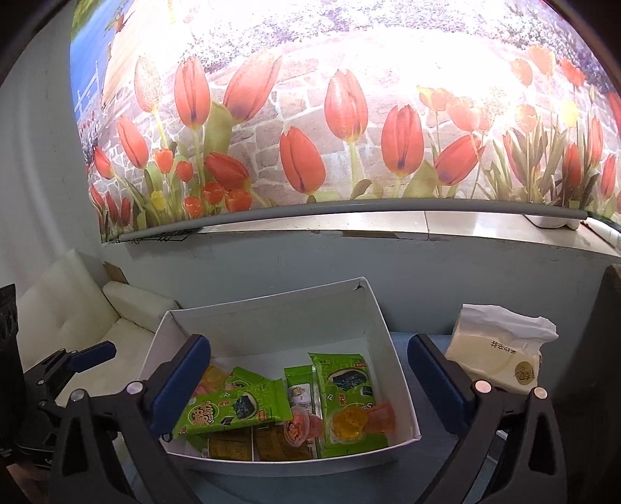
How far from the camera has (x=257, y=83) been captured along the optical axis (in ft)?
0.829

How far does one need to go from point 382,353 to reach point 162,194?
489 millimetres

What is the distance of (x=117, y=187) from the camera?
1.458 ft

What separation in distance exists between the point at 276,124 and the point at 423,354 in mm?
323

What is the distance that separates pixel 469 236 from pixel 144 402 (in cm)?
40.6

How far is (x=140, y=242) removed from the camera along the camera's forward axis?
63.9 cm

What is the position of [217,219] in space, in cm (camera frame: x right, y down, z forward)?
(-15.9, -8.7, 40.2)

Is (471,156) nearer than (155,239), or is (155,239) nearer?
(471,156)

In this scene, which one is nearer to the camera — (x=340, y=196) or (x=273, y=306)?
(x=273, y=306)

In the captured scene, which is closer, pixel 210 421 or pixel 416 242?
pixel 210 421

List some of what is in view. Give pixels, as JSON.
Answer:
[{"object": "blue tabletop", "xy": [427, 477]}]

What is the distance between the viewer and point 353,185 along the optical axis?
0.320 meters

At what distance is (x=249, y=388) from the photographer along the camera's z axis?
27.6 cm

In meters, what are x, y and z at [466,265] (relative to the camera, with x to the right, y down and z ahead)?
(0.264, -0.003, 0.329)

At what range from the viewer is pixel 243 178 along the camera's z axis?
14.00 inches

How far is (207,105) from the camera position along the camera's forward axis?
0.285 m

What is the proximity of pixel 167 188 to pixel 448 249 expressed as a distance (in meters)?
0.526

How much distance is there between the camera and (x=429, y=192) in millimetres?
292
